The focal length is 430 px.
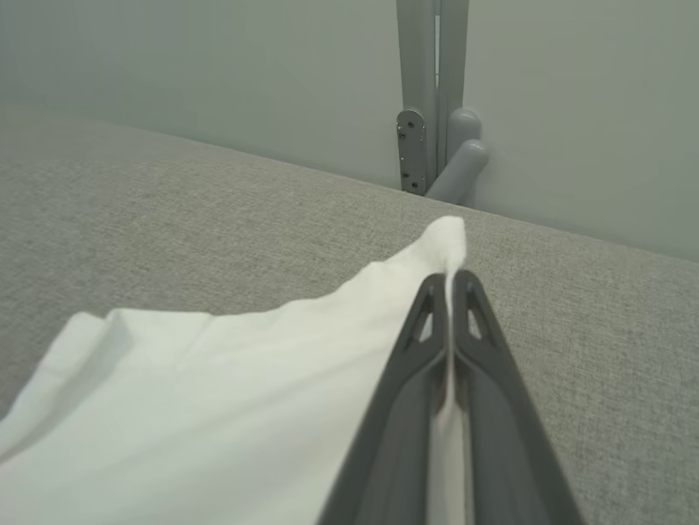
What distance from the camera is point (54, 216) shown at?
25.8 cm

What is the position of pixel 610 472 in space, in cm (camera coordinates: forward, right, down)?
(13.4, 8.8, 7.2)

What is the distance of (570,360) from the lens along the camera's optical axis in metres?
0.17

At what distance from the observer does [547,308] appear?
0.19m

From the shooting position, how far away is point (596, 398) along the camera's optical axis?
15.3cm

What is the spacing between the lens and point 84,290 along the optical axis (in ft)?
0.70

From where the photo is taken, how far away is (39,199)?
27.2 centimetres

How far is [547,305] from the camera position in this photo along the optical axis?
7.37 inches

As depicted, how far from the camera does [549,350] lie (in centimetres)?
17.0

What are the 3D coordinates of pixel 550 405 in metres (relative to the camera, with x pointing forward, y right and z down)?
(0.153, 0.074, 0.054)

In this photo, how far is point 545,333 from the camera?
0.580 ft
